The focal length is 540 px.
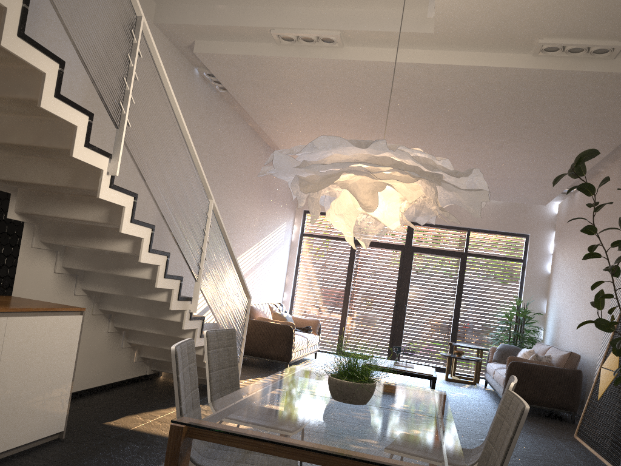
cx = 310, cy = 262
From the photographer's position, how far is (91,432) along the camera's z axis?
383cm

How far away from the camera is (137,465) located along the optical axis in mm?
3335

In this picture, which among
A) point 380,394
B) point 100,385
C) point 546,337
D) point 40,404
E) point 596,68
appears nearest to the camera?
point 380,394

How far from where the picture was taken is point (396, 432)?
211cm

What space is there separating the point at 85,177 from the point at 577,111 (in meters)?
4.79

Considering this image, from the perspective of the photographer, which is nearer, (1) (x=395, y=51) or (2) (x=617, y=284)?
(1) (x=395, y=51)

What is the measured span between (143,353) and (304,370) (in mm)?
2841

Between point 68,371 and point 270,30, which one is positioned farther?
point 270,30

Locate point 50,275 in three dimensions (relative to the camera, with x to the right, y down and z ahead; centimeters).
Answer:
(-203, 10, 419)

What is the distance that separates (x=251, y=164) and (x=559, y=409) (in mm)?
5560

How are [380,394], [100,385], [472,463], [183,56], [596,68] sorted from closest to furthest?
[472,463] → [380,394] → [596,68] → [100,385] → [183,56]

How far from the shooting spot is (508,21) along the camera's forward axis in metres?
4.25

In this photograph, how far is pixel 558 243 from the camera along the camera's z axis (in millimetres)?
9933

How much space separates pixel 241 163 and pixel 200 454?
6072 mm

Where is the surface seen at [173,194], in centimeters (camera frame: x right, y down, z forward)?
(-102, -51, 399)

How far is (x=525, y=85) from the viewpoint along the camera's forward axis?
506cm

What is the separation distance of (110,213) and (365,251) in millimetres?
8017

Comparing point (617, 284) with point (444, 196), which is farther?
point (617, 284)

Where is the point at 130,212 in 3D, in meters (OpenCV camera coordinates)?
(-1.19, -0.33, 3.55)

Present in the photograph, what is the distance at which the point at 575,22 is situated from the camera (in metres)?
4.12

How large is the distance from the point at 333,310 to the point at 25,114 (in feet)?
28.3

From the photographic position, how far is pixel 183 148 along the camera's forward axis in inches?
159

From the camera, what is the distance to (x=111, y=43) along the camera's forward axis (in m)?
3.05
